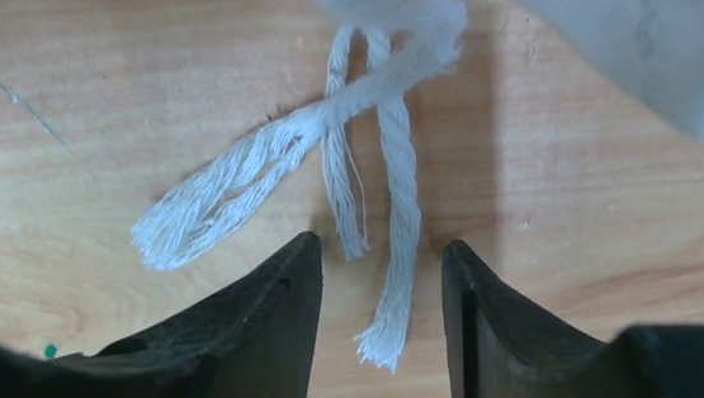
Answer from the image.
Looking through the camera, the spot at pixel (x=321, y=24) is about 13.0 cm away.
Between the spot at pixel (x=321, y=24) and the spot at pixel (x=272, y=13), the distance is 1.2 cm.
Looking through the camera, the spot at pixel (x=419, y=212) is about 14.6 cm away.
